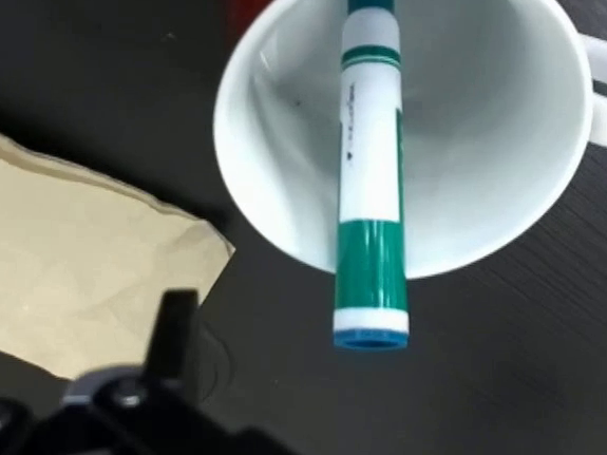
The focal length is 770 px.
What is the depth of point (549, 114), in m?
0.207
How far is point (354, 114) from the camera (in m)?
0.210
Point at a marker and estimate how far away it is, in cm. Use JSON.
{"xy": [372, 164], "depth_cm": 20.2}
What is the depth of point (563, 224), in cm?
32.5
